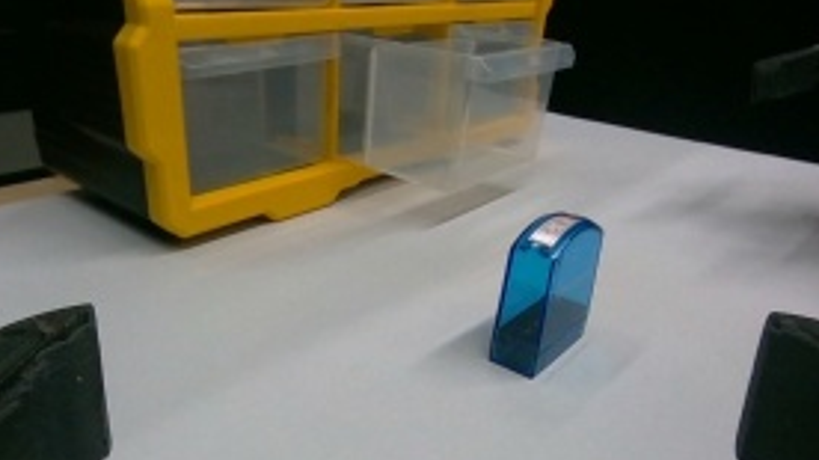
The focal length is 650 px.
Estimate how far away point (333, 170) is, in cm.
42.5
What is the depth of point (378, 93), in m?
0.40
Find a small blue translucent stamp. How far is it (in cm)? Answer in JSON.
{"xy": [553, 265], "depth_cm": 24.1}
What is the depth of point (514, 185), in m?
0.49
